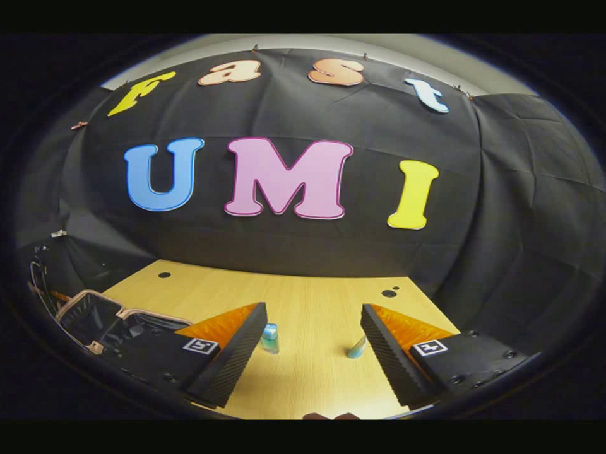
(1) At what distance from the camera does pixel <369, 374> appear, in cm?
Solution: ~26.9 cm
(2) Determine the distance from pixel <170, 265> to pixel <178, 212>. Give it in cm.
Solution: ~32.9 cm
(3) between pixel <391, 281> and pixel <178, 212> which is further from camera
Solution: pixel <391, 281>
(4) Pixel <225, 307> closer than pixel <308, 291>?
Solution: yes
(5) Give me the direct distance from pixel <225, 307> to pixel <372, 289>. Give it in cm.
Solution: ~53.1 cm
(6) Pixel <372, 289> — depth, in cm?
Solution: ~65.8 cm
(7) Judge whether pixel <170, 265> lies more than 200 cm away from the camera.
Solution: no
